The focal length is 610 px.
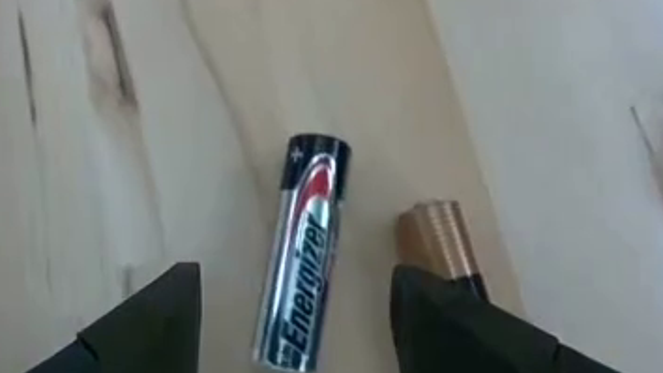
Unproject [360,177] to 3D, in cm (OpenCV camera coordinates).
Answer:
(0.6, -0.2, 14.3)

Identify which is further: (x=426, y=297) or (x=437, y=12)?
(x=437, y=12)

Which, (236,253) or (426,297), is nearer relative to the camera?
(426,297)

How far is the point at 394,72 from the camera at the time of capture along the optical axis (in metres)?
0.152

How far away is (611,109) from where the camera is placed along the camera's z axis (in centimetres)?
16.3

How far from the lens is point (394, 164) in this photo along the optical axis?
0.146m

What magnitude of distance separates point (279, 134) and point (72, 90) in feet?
0.161

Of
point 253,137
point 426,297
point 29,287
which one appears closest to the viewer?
point 426,297

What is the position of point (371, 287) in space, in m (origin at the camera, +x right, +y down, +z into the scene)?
(0.008, 0.022, 0.137)

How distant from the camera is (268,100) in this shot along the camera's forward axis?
0.468ft

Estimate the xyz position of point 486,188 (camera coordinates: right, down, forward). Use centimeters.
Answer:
(3.6, 0.0, 15.0)

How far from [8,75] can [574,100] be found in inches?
5.41

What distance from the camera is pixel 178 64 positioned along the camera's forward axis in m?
0.140

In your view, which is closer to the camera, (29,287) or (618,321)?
(29,287)

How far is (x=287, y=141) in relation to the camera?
14.1 cm

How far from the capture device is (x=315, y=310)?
12.2 cm

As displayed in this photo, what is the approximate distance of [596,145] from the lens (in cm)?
16.0

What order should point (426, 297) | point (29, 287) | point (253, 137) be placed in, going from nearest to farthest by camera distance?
point (426, 297) < point (29, 287) < point (253, 137)

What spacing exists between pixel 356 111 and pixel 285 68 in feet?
0.065

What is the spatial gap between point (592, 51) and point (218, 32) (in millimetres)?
96

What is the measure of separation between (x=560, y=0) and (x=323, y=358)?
112 millimetres

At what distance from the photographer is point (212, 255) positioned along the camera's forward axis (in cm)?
13.0

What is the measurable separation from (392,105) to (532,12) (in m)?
0.048
